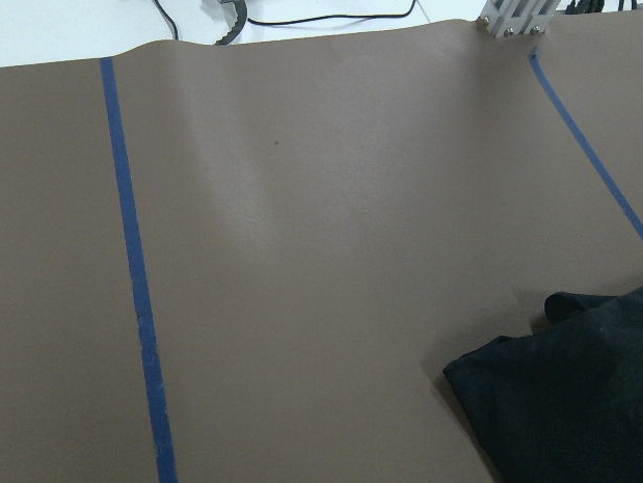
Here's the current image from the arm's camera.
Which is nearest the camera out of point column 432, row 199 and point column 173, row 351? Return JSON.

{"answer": "point column 173, row 351"}

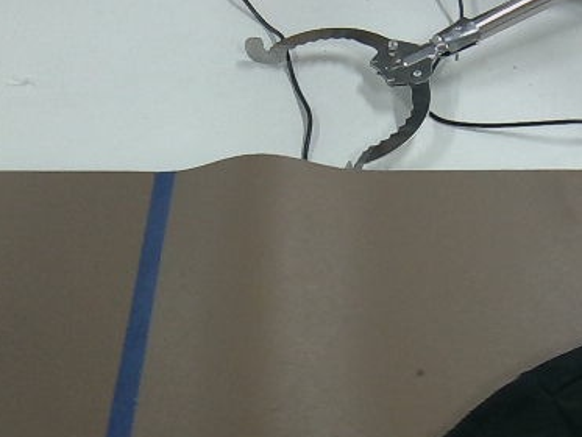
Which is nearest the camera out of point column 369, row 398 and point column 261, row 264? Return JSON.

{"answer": "point column 369, row 398"}

